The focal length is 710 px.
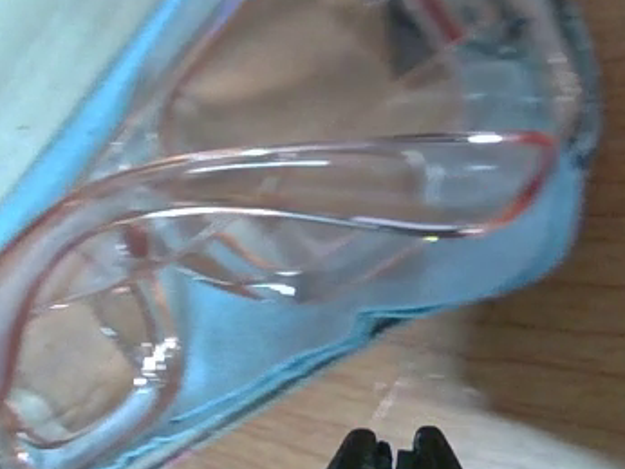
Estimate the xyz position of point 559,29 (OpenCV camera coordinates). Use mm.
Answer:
(29, -24, 79)

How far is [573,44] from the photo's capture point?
0.079 meters

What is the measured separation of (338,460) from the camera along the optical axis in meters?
0.082

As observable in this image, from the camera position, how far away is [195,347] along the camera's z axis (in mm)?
119

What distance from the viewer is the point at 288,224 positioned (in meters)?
0.099

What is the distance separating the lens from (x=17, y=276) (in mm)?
131

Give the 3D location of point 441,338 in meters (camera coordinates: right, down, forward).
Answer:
(0.020, 0.016, 0.106)

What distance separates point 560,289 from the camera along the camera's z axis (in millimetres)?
94

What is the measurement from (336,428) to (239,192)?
46 millimetres

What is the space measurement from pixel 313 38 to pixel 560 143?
3.6 centimetres

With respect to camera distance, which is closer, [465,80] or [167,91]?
[465,80]

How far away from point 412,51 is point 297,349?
48 mm

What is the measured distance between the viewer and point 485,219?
0.084 meters

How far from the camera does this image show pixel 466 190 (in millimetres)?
84

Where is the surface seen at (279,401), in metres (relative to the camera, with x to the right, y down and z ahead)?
(-0.006, 0.030, 0.128)

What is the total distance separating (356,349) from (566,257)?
38mm

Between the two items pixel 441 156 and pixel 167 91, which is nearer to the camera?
pixel 441 156

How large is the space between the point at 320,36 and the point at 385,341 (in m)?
0.048

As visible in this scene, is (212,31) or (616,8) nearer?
(616,8)

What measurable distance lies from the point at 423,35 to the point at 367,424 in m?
0.064

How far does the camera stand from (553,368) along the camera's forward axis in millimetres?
96
